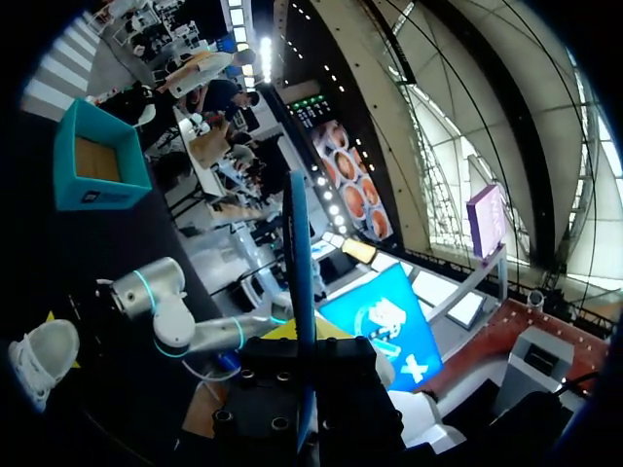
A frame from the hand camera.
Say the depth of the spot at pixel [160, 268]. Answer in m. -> 0.37 m
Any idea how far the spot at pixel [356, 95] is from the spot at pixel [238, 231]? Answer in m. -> 5.90 m
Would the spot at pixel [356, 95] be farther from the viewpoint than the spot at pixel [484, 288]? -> yep
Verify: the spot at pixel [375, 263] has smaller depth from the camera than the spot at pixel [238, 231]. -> nope
